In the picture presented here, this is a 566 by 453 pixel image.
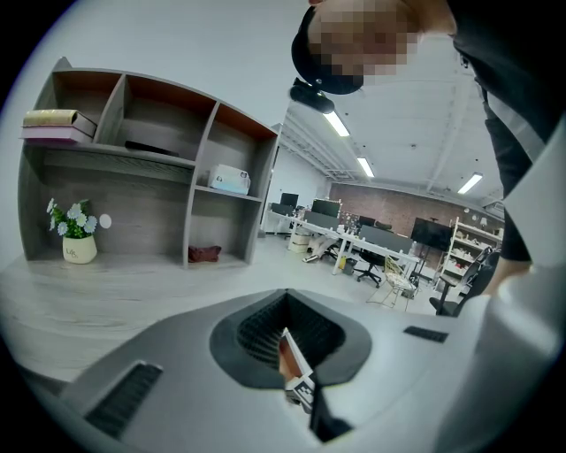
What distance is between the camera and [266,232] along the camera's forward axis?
2563 mm

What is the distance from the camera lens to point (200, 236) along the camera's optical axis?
0.349m

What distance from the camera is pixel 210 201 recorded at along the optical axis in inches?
13.53

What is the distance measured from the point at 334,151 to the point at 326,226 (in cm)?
158.3

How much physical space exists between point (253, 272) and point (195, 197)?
0.258 meters

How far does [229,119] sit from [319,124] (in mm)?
1815

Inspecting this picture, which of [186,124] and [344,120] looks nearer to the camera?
[186,124]

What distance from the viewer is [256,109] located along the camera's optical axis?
0.333 metres

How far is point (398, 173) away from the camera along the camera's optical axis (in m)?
2.121

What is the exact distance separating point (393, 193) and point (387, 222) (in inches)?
26.99

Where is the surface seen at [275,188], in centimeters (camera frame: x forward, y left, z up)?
(242.4, 13.5, 73.0)

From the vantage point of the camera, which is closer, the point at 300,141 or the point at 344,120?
the point at 344,120

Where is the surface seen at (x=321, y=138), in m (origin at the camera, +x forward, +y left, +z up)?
(1.868, -0.629, 1.450)

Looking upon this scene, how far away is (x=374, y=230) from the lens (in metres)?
1.233

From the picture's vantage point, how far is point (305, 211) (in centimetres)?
185.2

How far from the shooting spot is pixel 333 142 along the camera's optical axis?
190.2cm

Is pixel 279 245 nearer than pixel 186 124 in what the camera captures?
No

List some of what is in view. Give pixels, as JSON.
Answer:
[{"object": "potted plant", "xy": [78, 238]}]
